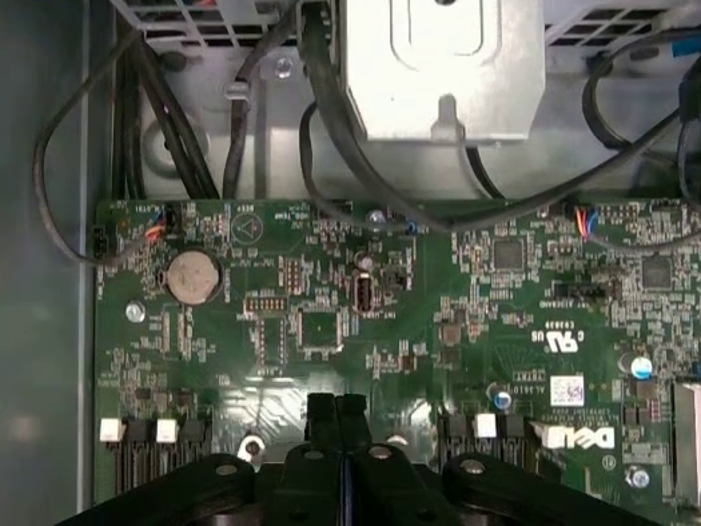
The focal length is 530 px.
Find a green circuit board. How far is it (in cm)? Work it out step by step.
Position in the image: (423, 322)
Endpoints: (97, 296), (695, 377)
Apparent size = sqrt((695 - 97)**2 + (377 - 296)**2) = 603 px
Physical size ~ 23.6 cm
Depth = focal length * physical size / apparent size = 530 * 23.6 / 603 = 20.7 cm
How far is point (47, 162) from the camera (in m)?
0.175
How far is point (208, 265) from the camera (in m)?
0.202
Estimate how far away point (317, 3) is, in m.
0.150
